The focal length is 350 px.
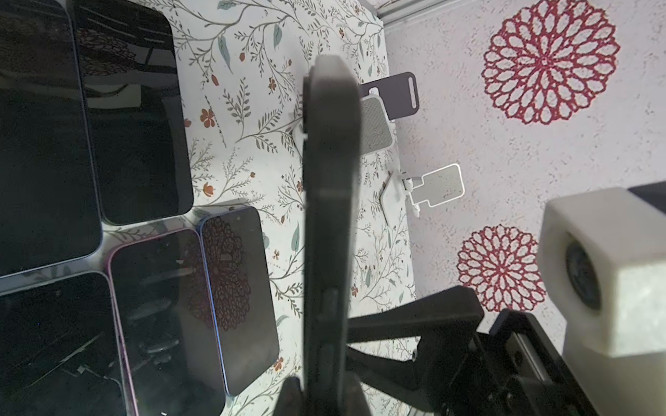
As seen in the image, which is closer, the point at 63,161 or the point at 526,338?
the point at 526,338

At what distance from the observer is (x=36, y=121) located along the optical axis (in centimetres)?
19.0

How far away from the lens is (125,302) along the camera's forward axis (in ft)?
0.739

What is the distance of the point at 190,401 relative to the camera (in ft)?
0.867

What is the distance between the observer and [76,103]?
0.208 m

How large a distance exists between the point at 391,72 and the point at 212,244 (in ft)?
2.073

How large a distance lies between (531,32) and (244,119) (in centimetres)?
59.1

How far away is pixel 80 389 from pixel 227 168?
186 millimetres

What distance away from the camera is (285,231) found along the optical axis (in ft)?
1.275

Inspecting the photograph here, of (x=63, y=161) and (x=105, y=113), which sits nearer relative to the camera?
(x=63, y=161)

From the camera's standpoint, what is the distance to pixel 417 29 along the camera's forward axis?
0.745 meters

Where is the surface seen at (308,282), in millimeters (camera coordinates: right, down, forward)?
(-5, 13, 64)

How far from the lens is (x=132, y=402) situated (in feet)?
0.742

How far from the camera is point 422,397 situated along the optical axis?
18.2cm

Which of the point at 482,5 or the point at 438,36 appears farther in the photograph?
the point at 438,36

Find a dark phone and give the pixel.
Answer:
[328, 210]

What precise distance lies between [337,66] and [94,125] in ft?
0.720

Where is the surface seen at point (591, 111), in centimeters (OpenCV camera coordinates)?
(45.2, -16.0, 61.9)
